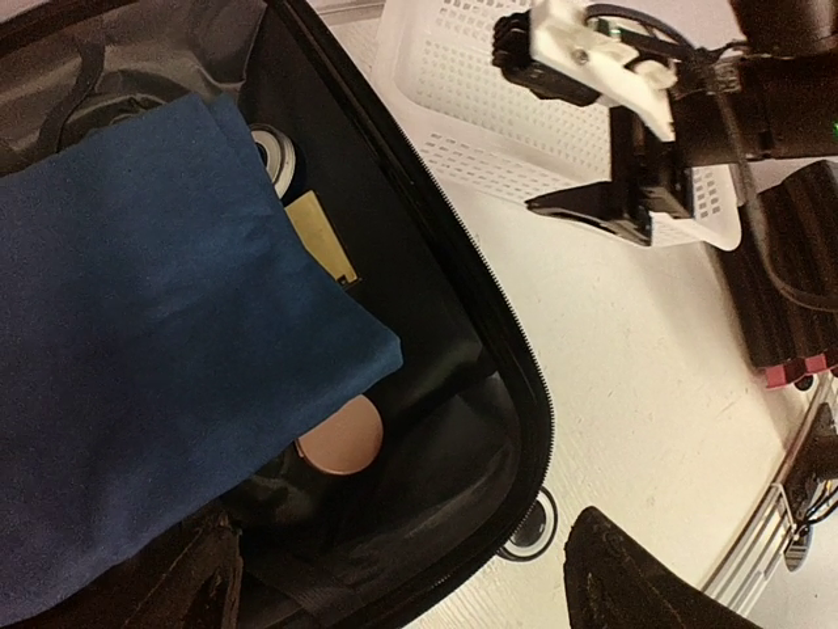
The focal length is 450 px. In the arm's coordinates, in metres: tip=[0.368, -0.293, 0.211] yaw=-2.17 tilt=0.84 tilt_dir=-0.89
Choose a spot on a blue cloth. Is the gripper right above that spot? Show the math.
Blue cloth: at (144, 341)
Where the gripper would land: (317, 490)
Error right in the picture ≈ -0.093 m
Error up in the picture ≈ 0.066 m
Picture right, in the arm's axes = (cos(yaw), sin(yaw)) = (cos(-2.17), sin(-2.17)) = (-0.564, -0.826)
Picture up, in the arm's axes = (-sin(yaw), cos(yaw)) = (0.826, -0.564)
Move = error right * picture right + error up * picture up = -0.093 * (-0.564, -0.826) + 0.066 * (0.826, -0.564) = (0.107, 0.040) m
Goal = tip + move = (0.368, -0.293) + (0.107, 0.040) = (0.475, -0.253) m
Length of the move = sqrt(0.107^2 + 0.040^2) = 0.114 m
Lined up (within 0.02 m)? 0.114 >= 0.02, so no
